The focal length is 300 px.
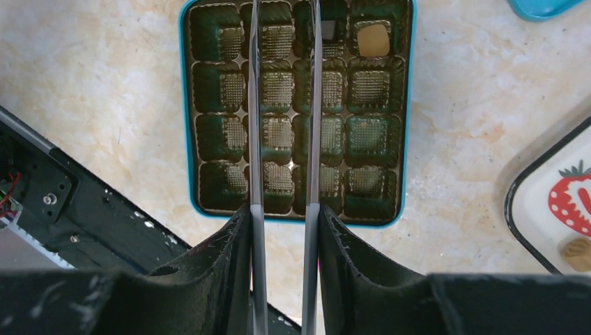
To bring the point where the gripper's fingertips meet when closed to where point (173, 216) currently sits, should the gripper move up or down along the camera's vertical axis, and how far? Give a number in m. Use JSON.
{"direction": "down", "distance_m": 0.032}

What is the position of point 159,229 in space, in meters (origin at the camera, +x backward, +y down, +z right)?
(-0.344, 0.069, -0.156)

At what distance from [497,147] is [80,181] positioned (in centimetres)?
44.4

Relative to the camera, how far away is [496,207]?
278 millimetres

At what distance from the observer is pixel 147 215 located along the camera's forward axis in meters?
0.345

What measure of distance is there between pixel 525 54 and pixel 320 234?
0.265 m

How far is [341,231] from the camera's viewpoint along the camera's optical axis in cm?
10.7

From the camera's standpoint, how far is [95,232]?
1.169ft

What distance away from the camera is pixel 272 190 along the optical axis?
292 millimetres

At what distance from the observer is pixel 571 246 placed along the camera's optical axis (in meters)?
0.265

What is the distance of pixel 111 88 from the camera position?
32.3 centimetres

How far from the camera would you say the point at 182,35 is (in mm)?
241

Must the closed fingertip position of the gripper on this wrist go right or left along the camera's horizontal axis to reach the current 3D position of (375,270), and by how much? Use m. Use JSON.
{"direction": "right", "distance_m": 0.024}

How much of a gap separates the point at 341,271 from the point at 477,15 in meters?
0.277

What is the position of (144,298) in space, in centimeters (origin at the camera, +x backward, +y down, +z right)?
(-3.5, 1.5, -1.7)

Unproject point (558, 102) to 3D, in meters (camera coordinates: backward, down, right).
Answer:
(-0.254, -0.057, 0.224)

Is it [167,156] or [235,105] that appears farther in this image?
[167,156]

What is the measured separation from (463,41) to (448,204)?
0.147 m

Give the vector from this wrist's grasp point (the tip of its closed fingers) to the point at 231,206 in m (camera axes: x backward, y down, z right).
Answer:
(-0.123, 0.013, -0.054)

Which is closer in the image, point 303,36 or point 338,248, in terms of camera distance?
point 338,248

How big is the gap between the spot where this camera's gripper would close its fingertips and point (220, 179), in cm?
14.1

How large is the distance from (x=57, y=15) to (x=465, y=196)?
45.7cm

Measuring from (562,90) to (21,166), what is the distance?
0.561m

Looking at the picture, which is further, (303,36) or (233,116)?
(233,116)

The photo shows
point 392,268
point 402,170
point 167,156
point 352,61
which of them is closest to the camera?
point 392,268

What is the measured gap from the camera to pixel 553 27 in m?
0.245

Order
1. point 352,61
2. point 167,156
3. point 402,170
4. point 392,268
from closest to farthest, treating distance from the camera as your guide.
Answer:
1. point 392,268
2. point 402,170
3. point 352,61
4. point 167,156
